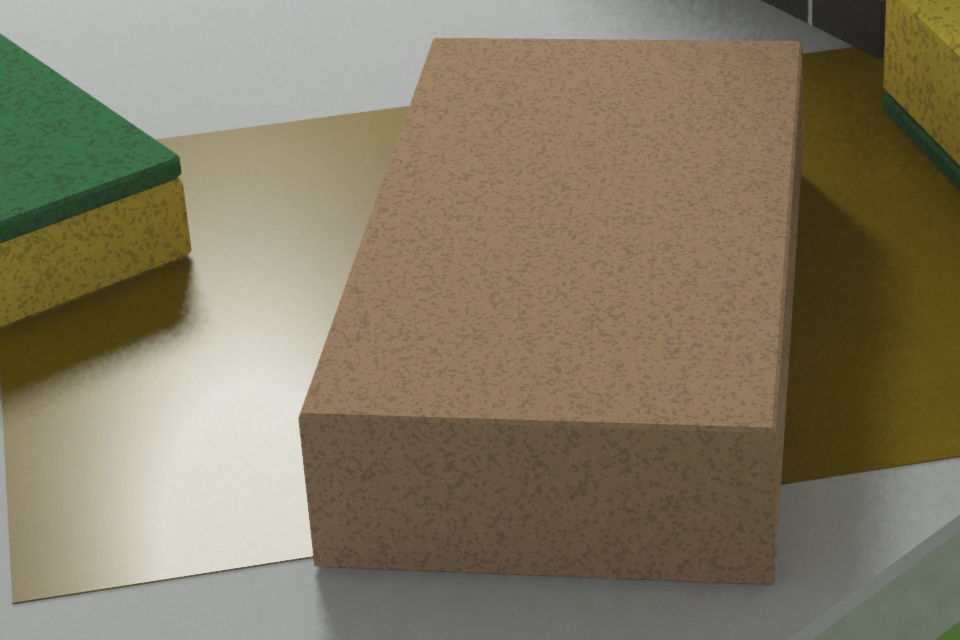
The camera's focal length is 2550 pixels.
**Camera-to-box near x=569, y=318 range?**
55.5cm.

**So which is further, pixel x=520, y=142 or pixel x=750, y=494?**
Pixel x=520, y=142.

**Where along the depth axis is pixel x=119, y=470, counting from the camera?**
58.5cm.

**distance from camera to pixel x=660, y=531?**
53.1cm.

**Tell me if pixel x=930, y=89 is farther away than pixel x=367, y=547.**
Yes.

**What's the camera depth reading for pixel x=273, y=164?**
71.1cm.

